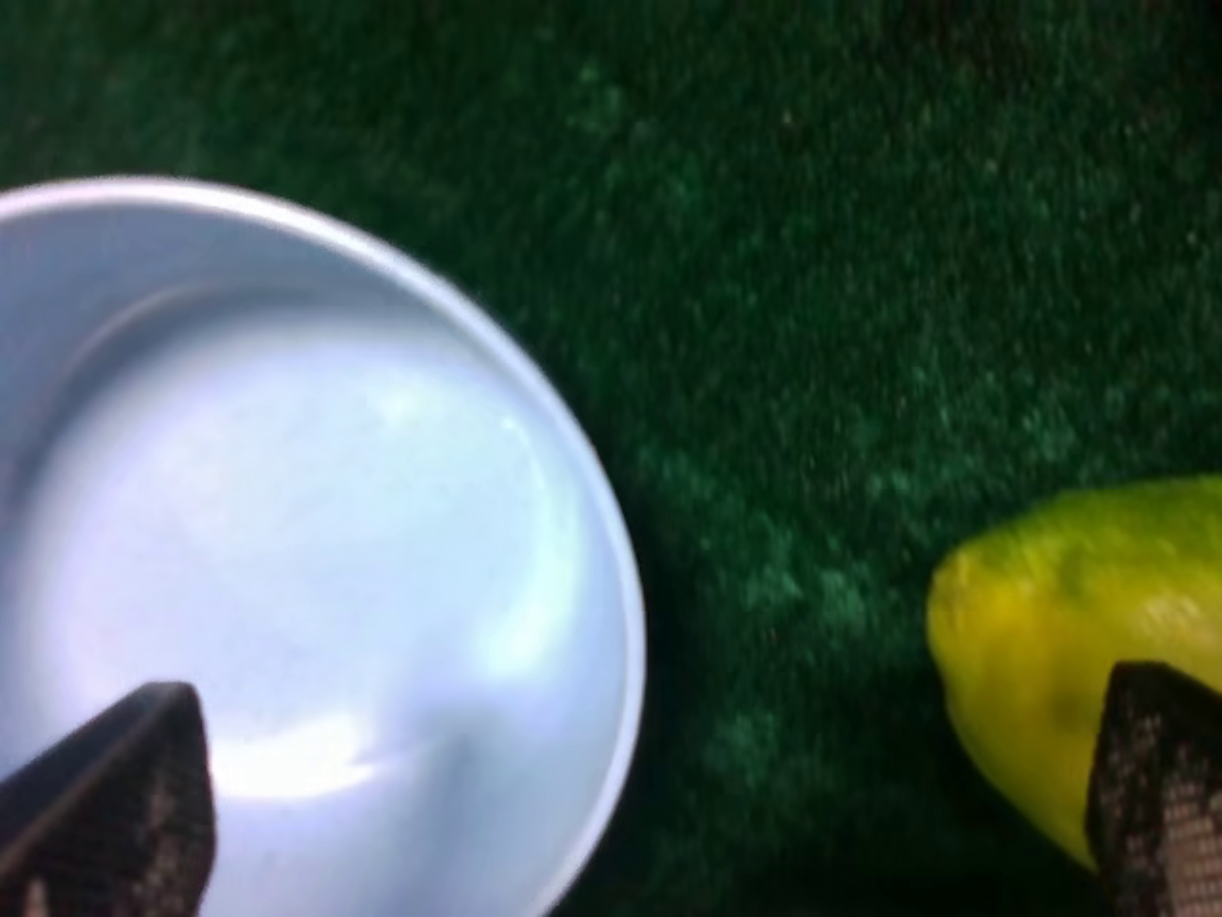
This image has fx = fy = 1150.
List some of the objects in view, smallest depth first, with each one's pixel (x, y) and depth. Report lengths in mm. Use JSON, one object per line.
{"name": "yellow fruit", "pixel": [1028, 621], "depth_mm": 157}
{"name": "white bowl", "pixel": [256, 455], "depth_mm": 186}

